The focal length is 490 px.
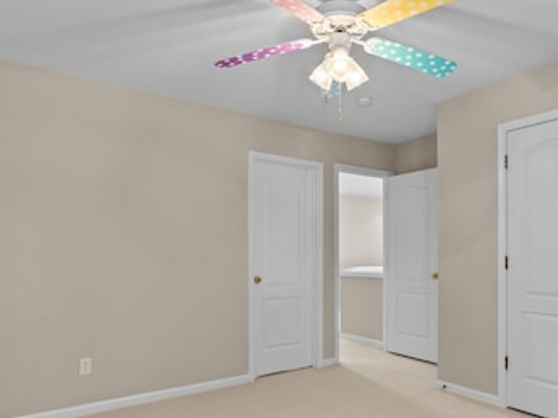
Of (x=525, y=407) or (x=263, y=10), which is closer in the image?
(x=263, y=10)

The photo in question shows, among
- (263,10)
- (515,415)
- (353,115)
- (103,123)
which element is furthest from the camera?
(353,115)

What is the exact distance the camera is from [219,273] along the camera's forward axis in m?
4.28

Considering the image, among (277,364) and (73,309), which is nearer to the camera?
(73,309)

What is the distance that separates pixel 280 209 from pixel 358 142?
125cm

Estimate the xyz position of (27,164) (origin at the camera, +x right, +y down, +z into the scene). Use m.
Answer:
(-1.69, -0.29, 3.56)

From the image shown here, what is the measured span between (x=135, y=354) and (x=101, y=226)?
1012 millimetres

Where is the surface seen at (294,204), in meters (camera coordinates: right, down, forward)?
(0.17, -0.03, 4.84)

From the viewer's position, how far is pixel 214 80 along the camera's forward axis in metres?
3.76

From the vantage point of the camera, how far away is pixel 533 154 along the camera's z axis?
3.34 m

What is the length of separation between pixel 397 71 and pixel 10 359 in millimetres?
3288

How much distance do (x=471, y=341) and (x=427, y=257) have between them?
1415mm

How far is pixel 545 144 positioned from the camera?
10.7 feet

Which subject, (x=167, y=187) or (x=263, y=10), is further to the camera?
(x=167, y=187)

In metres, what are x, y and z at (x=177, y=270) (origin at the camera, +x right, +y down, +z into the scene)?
(-0.81, 0.52, 4.08)

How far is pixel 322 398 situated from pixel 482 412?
1223mm

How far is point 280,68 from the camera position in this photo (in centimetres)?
348

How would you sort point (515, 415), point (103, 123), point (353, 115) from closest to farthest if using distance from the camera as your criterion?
point (515, 415), point (103, 123), point (353, 115)

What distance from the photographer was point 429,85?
3700 mm

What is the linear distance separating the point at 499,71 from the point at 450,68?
1.32 metres

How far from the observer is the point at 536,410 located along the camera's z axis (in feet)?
10.4

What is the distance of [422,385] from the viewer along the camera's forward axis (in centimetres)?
404

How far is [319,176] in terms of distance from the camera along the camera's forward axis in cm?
497
